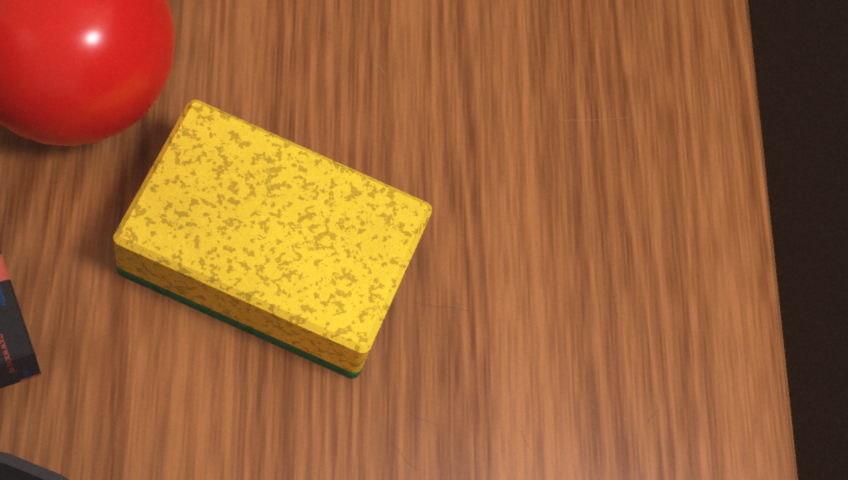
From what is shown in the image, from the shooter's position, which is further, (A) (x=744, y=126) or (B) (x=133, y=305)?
(A) (x=744, y=126)

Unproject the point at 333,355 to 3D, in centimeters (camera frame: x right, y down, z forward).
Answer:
(-2.9, 3.7, 44.3)

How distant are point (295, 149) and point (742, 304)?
16.7 centimetres

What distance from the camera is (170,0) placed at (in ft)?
1.64

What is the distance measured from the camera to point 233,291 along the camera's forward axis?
0.43m

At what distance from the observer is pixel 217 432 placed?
0.44m

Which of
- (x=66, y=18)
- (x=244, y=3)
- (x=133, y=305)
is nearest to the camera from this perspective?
(x=66, y=18)

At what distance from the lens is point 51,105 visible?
0.43 metres

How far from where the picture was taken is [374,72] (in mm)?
502

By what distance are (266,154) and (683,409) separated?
0.540 feet

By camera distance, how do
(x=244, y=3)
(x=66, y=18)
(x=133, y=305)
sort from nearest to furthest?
(x=66, y=18) < (x=133, y=305) < (x=244, y=3)

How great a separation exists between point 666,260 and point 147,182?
0.18 meters

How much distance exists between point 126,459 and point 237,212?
0.278ft

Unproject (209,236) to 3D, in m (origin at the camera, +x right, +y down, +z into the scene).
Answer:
(-0.067, -0.001, 0.435)

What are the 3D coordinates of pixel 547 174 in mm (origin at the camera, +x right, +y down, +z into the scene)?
(44, -23, 498)

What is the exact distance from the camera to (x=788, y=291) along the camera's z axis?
32.47 inches

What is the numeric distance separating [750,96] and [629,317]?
10.5cm

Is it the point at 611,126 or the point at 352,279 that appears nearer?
the point at 352,279

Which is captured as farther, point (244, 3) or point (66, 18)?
point (244, 3)

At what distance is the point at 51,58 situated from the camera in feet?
1.38

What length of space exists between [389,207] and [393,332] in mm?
45

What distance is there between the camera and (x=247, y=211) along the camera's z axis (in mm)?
440

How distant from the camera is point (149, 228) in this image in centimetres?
43.3
